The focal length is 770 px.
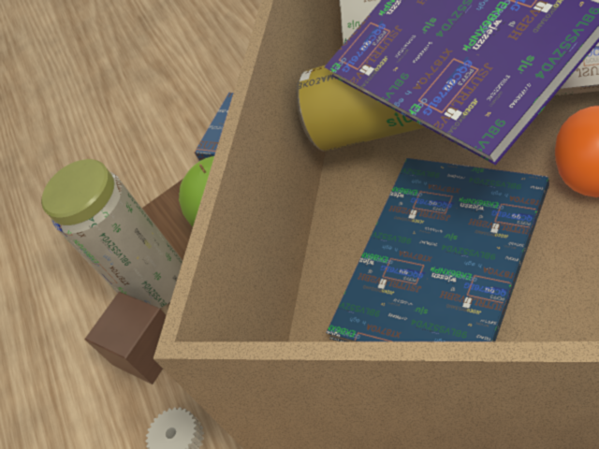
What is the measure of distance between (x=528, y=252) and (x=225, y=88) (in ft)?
1.367

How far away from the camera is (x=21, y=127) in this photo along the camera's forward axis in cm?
97.4

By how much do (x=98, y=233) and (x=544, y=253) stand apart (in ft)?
1.182

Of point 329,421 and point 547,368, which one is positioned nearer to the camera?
point 547,368

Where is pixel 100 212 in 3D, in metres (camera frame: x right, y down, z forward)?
(-0.160, -0.009, 0.622)

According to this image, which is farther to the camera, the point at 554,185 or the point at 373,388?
the point at 554,185

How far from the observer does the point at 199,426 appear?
0.628m

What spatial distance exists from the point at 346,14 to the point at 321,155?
13.6 cm

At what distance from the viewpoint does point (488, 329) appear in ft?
1.925

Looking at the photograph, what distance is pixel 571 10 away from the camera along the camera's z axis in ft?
1.757

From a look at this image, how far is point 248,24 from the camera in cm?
94.9

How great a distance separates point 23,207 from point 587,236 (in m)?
0.602

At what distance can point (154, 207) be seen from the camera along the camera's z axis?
808 millimetres

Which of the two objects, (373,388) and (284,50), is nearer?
(373,388)

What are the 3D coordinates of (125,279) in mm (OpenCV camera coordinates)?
(-152, 48, 676)

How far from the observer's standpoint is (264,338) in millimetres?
605

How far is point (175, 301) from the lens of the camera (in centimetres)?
49.6
